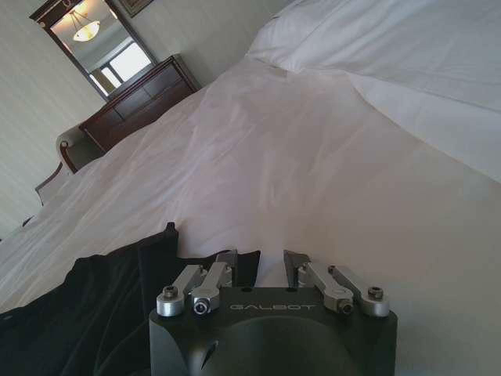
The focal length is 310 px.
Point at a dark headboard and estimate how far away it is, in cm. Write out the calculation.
Position in the image: (169, 82)
Edge pixels: (92, 138), (187, 70)
Size in the image = sqrt((187 - 92)**2 + (138 - 70)**2) = 117 px
Physical size ~ 111.6 cm
Distance from the camera = focal length * physical size / size in the image = 310 * 111.6 / 117 = 295.7 cm
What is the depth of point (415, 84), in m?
0.207
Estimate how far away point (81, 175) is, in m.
1.414
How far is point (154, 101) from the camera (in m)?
2.802
